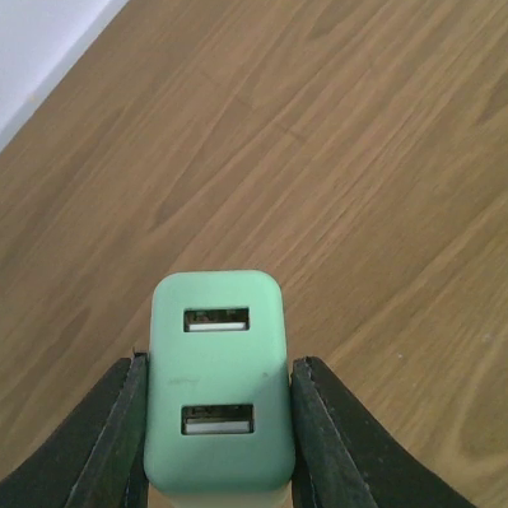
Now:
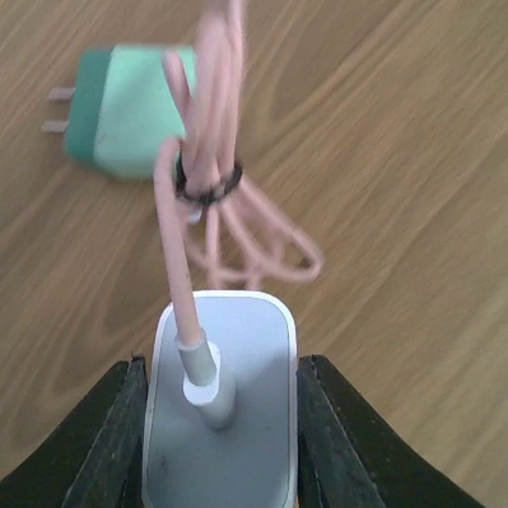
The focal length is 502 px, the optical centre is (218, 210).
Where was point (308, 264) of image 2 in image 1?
out of view
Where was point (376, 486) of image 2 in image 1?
on the gripper
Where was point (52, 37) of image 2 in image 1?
[321, 211]
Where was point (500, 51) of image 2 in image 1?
out of view
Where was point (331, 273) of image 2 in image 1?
out of view
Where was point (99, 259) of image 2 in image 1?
hidden
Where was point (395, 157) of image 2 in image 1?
out of view
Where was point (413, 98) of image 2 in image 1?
out of view
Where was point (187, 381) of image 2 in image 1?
moved
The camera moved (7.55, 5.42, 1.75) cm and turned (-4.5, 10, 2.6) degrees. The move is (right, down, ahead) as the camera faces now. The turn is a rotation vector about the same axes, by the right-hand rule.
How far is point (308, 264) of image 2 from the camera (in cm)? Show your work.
Match in image 1: out of view, so can't triangulate
Depth by eye ≈ 16.2 cm
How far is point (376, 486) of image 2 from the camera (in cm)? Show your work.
Match in image 1: it moves with the camera, so can't triangulate
Depth by eye ≈ 5.4 cm
